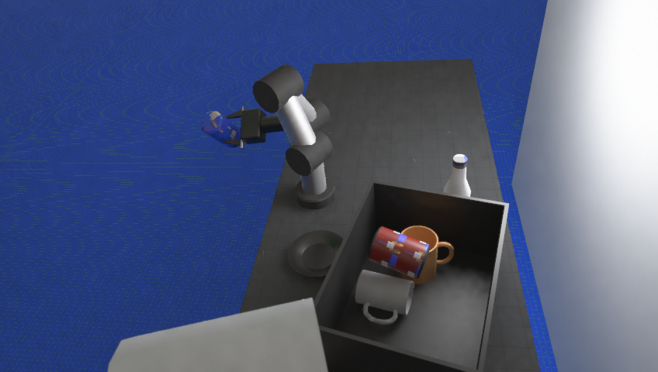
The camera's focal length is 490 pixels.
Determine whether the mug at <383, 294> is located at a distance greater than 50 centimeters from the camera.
yes
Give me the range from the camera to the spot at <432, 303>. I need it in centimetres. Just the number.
104.6
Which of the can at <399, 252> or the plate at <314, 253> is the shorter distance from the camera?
can
